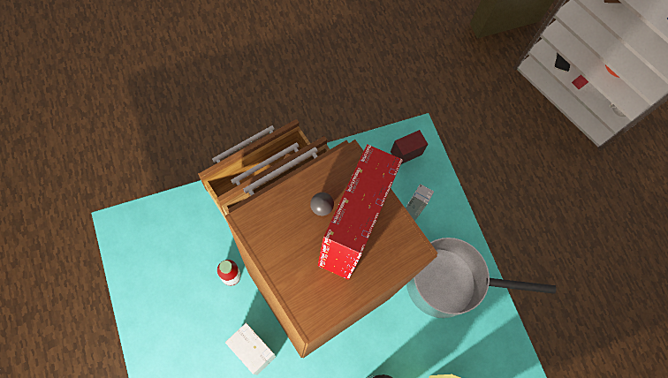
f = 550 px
Q: The pot at (458, 281) or pixel (241, 11), farther from camera? Answer in a sentence.
A: Of the pot at (458, 281) and pixel (241, 11), the one farther from the camera is pixel (241, 11).
Q: So how far away from us is the box at (419, 201) in this picture? Answer in a sentence.
A: The box at (419, 201) appears at a camera distance of 143 cm.
Q: What is the true 3D distance from the pot at (458, 281) to the box at (419, 201)? Answer in a sentence.
A: The pot at (458, 281) and the box at (419, 201) sit about 28 cm from each other.
